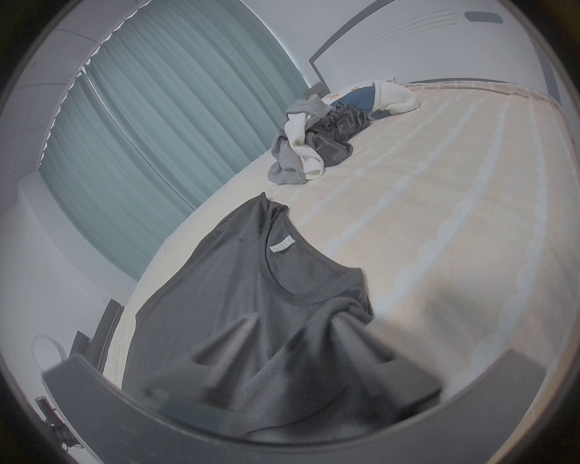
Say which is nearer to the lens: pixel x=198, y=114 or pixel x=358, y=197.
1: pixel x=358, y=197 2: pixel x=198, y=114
1
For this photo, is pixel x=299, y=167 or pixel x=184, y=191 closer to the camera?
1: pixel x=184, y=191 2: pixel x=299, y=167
2
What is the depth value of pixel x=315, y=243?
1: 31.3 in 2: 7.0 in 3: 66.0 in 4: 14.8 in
2
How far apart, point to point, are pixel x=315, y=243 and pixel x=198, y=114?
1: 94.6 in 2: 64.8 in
2
